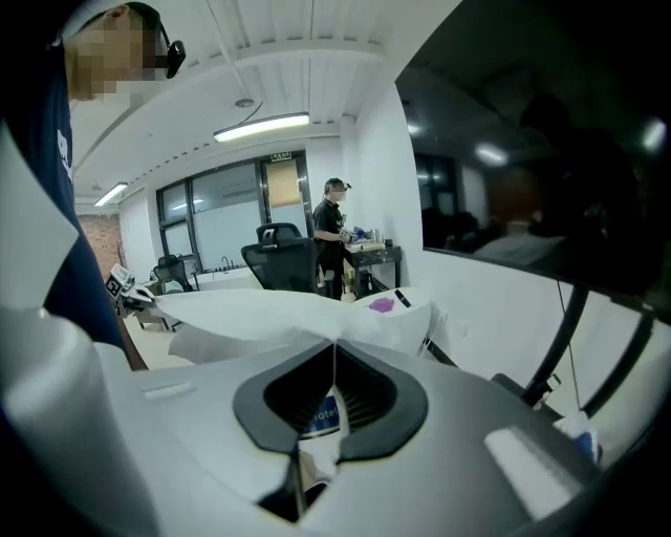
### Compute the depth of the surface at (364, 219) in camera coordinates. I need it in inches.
It's 96.8in away.

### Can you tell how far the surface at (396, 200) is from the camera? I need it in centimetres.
It's roughly 146.6cm from the lens.

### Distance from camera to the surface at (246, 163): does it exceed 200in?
No

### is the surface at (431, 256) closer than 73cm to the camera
No

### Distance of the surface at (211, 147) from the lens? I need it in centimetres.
That's 201.5cm.

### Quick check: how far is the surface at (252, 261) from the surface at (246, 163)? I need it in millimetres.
They're about 2735mm apart.

